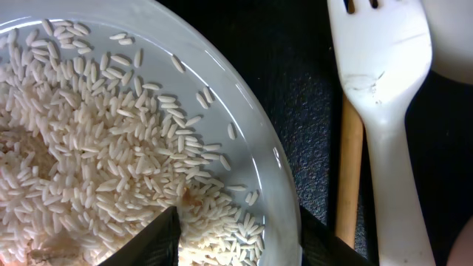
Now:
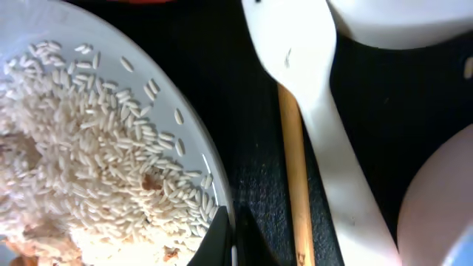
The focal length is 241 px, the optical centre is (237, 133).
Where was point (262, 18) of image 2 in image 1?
[355, 32]
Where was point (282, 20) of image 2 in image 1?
[379, 39]
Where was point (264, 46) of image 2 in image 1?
[351, 65]
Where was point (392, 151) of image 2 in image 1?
[449, 190]
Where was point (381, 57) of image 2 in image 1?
[457, 91]
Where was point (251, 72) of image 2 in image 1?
[313, 88]
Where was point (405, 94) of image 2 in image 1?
out of view
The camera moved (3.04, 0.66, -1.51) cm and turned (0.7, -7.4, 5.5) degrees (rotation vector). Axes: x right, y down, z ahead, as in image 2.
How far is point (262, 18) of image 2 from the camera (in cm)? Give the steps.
Match in image 1: (355, 32)
Lens distortion: small
Corrected for the turn = (355, 32) rotated by (-0.7, 7.4, -5.5) degrees = (384, 15)
Shift in x = 384 - 262 = 122 px
Pixels from centre = 384 - 237 = 147 px
Depth = (focal length * move right - pixels from centre * move ahead) / shift = (241 * 3.04 - 147 * (-1.51)) / 122 = (732.64 - (-221.97)) / 122 = 954.61 / 122 = 7.8 cm
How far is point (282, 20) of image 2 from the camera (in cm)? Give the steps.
Match in image 1: (379, 39)
Lens distortion: small
Corrected for the turn = (379, 39) rotated by (-0.7, 7.4, -5.5) degrees = (413, 18)
Shift in x = 413 - 282 = 131 px
Pixels from centre = 413 - 237 = 176 px
Depth = (focal length * move right - pixels from centre * move ahead) / shift = (241 * 3.04 - 176 * (-1.51)) / 131 = (732.64 - (-265.76)) / 131 = 998.4 / 131 = 7.6 cm
